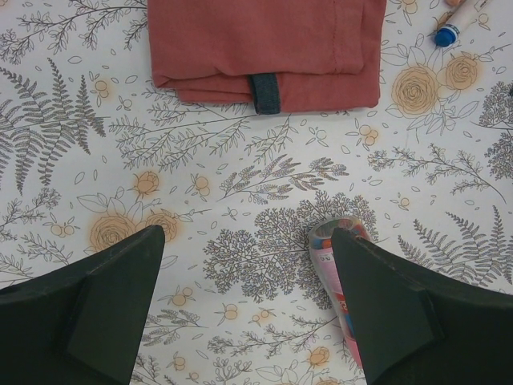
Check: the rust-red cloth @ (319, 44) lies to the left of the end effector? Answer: no
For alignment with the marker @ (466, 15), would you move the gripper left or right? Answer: right
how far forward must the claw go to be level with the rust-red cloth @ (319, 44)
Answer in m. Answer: roughly 0.145 m
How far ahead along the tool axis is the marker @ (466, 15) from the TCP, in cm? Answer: roughly 17.5 cm
